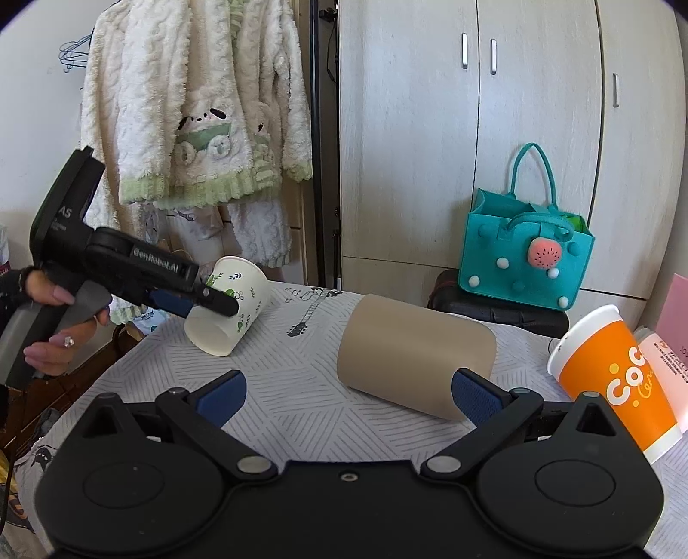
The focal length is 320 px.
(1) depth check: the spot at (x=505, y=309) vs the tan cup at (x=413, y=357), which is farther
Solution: the spot at (x=505, y=309)
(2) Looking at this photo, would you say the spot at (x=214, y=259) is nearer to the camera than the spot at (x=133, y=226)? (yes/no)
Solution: no
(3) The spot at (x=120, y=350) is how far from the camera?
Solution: 47.3 inches
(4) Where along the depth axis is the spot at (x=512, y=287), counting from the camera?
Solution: 25.6 inches
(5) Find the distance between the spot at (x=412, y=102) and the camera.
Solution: 26.4 inches
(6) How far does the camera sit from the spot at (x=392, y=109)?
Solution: 27.2 inches
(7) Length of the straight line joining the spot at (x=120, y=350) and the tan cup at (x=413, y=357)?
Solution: 58.8 inches
